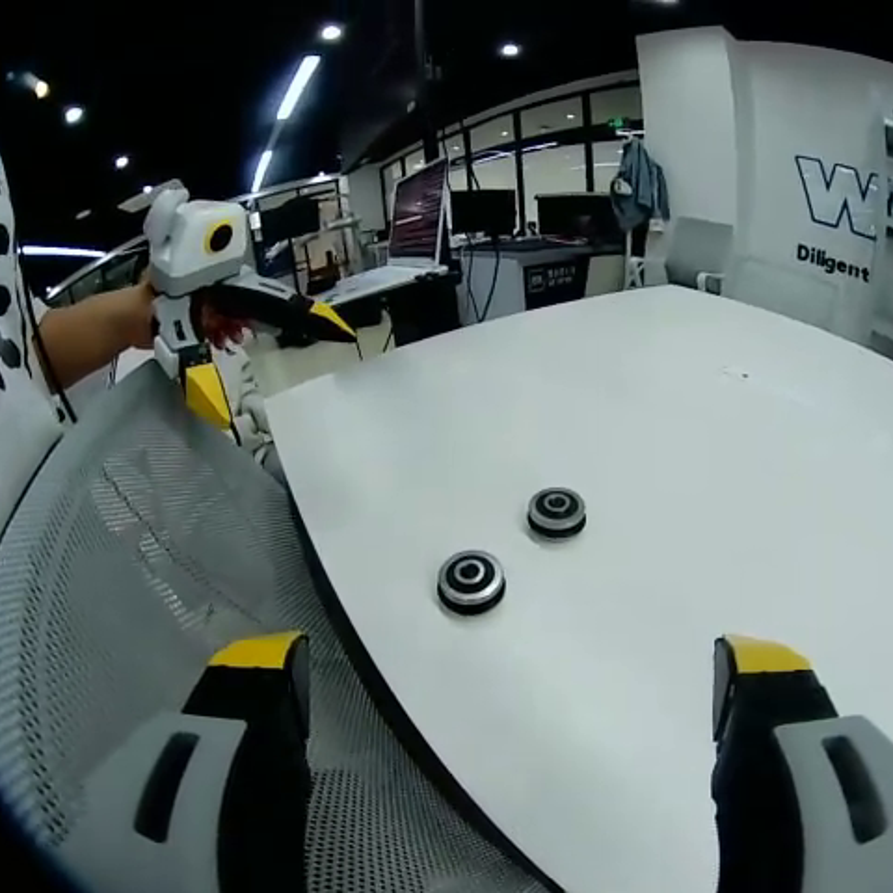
1. Looking at the small metal wheel located at (471,585), how wide is it?
about 42 mm
